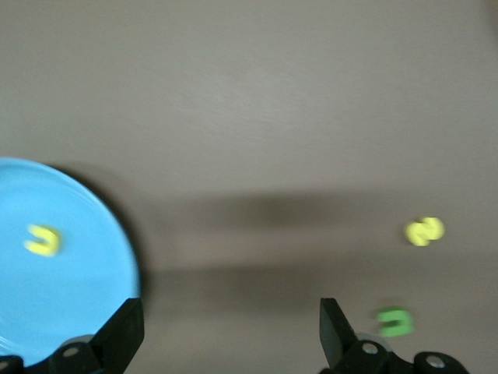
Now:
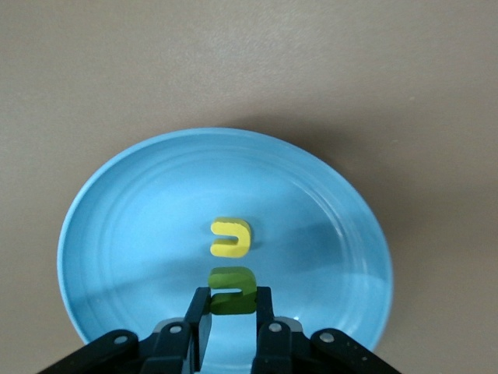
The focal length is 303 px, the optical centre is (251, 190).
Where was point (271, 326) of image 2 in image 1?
on the gripper
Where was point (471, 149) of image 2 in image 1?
[215, 216]
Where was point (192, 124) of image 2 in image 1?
[39, 158]
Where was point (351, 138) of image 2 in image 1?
[139, 191]
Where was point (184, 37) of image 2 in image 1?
[44, 104]
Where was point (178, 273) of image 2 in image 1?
[3, 260]
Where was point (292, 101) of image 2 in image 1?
[104, 159]
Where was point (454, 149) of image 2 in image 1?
[204, 214]
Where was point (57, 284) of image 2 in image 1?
out of view
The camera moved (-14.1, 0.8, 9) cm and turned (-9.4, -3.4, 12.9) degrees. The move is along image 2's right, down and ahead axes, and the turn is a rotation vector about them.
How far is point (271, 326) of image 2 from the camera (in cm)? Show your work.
In image 1: it moves with the camera, so can't triangulate
Estimated depth ≈ 11.7 cm
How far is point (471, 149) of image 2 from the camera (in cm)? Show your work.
In image 1: (215, 216)
Lens distortion: small
Without the rotation = (215, 216) rotated by (9.4, 3.4, -12.9) degrees = (234, 172)
Parallax in x = 234 − 471 = -237 px
Pixels from centre = 234 − 251 = -17 px
Depth = (focal length × move right − pixels from centre × move ahead) ÷ parallax = (303 × (-14.1) − (-17) × 9) ÷ (-237) = (-4272.3 − (-153)) ÷ (-237) = -4119.3 ÷ (-237) = 17.4 cm
